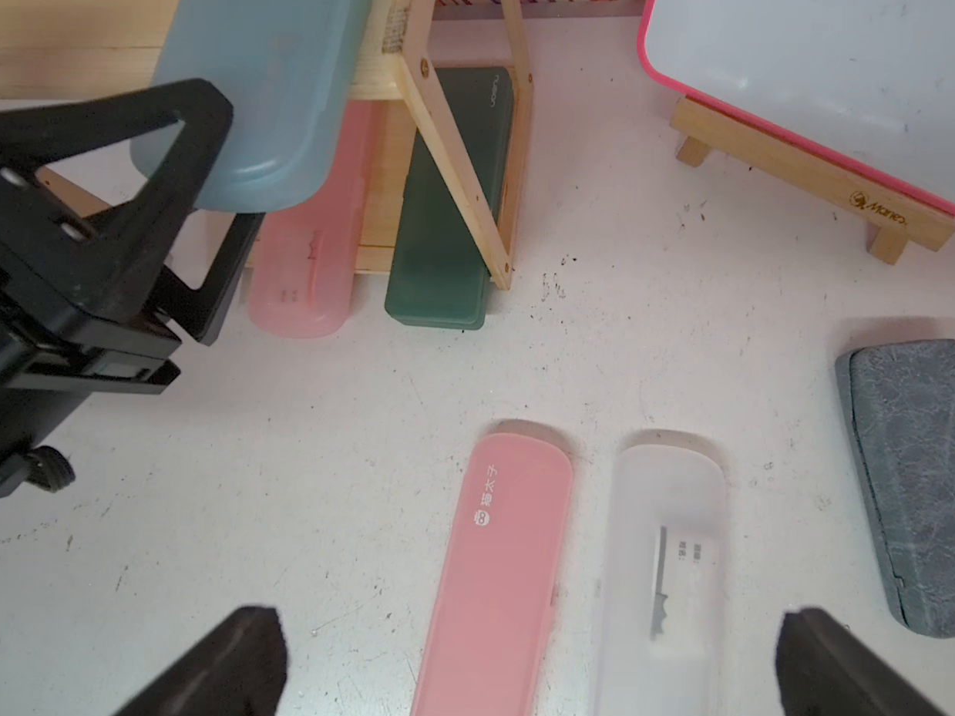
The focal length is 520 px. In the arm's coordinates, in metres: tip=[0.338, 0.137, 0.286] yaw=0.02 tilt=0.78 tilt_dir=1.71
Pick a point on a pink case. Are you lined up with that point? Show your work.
Pink case: at (494, 603)
Spot straight below the gripper: (584, 553)
Offset right in the picture ≈ -0.059 m
Offset up in the picture ≈ -0.030 m
Picture right, in the arm's axes = (cos(yaw), sin(yaw)) = (cos(0.02), sin(0.02)) = (1.000, 0.020)
Picture up, in the arm's axes = (-sin(yaw), cos(yaw)) = (-0.020, 1.000)
Move = offset right · picture right + offset up · picture up = -0.059 · (1.000, 0.020) + (-0.030) · (-0.020, 1.000) = (-0.058, -0.031) m
Target = tip + move = (0.338, 0.137) + (-0.058, -0.031) = (0.280, 0.106) m
Length of the move = √((-0.058)² + (-0.031)²) = 0.066 m
Lined up (within 0.02 m)? 0.066 ≥ 0.02, so no
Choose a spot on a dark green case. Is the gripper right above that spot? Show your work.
Dark green case: at (437, 276)
Spot straight below the gripper: (584, 553)
Offset right in the picture ≈ -0.101 m
Offset up in the picture ≈ 0.174 m
Picture right, in the arm's axes = (cos(yaw), sin(yaw)) = (cos(0.02), sin(0.02)) = (1.000, 0.020)
Picture up, in the arm's axes = (-sin(yaw), cos(yaw)) = (-0.020, 1.000)
Move = offset right · picture right + offset up · picture up = -0.101 · (1.000, 0.020) + 0.174 · (-0.020, 1.000) = (-0.104, 0.172) m
Target = tip + move = (0.338, 0.137) + (-0.104, 0.172) = (0.234, 0.309) m
Length of the move = √((-0.104)² + 0.172²) = 0.201 m
Lined up (within 0.02 m)? 0.201 ≥ 0.02, so no
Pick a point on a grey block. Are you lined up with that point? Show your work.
Grey block: at (910, 401)
Spot straight below the gripper: (584, 553)
Offset right in the picture ≈ 0.207 m
Offset up in the picture ≈ 0.088 m
Picture right, in the arm's axes = (cos(yaw), sin(yaw)) = (cos(0.02), sin(0.02)) = (1.000, 0.020)
Picture up, in the arm's axes = (-sin(yaw), cos(yaw)) = (-0.020, 1.000)
Move = offset right · picture right + offset up · picture up = 0.207 · (1.000, 0.020) + 0.088 · (-0.020, 1.000) = (0.205, 0.092) m
Target = tip + move = (0.338, 0.137) + (0.205, 0.092) = (0.543, 0.229) m
Length of the move = √(0.205² + 0.092²) = 0.225 m
Lined up (within 0.02 m)? 0.225 ≥ 0.02, so no
